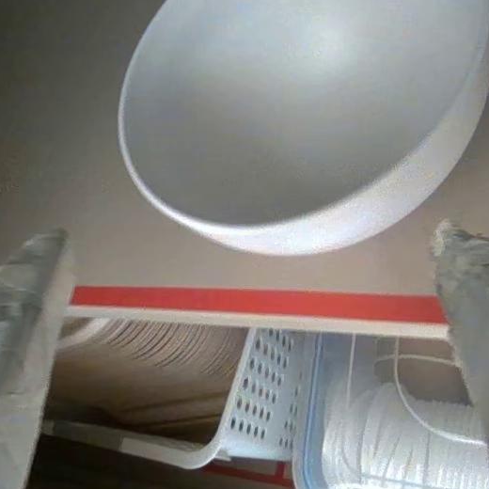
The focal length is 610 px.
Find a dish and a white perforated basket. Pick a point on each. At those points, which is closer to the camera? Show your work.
Dish: at (306, 98), depth ≈ 21.6 cm
White perforated basket: at (264, 390), depth ≈ 51.0 cm
Comparison: 21.6 < 51.0
Answer: dish
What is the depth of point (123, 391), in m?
0.517
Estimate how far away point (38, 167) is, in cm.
31.4
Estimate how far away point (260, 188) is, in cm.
20.3
